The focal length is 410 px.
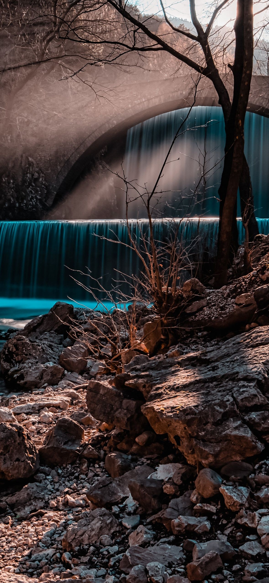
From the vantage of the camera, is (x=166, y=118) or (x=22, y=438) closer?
(x=22, y=438)

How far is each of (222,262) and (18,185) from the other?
38.8 feet

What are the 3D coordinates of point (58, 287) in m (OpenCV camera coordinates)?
(-2.09, -0.11, 11.24)

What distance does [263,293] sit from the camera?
2.67 m

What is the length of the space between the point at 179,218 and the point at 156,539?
10.1m

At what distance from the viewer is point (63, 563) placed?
5.16ft

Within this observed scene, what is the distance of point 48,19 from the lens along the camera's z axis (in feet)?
36.1

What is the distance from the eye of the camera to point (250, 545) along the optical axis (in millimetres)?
1338

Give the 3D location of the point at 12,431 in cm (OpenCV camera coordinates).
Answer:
(-68, 78, 226)

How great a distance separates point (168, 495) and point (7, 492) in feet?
3.05

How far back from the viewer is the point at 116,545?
63.0 inches

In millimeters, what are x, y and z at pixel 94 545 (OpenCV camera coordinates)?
(-159, 1006, 1612)

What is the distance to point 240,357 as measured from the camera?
2199mm

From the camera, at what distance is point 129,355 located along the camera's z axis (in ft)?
11.3

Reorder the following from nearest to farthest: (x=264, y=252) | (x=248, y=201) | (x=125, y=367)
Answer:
(x=125, y=367) < (x=264, y=252) < (x=248, y=201)

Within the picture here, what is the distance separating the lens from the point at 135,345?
331 cm

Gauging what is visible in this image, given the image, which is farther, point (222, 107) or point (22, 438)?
point (222, 107)

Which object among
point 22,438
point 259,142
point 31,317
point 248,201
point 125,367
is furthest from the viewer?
point 259,142

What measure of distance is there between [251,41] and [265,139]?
34.1 ft

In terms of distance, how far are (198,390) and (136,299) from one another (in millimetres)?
1431

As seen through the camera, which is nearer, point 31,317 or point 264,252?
point 264,252

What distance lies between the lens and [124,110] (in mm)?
14195

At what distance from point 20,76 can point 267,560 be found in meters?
13.9
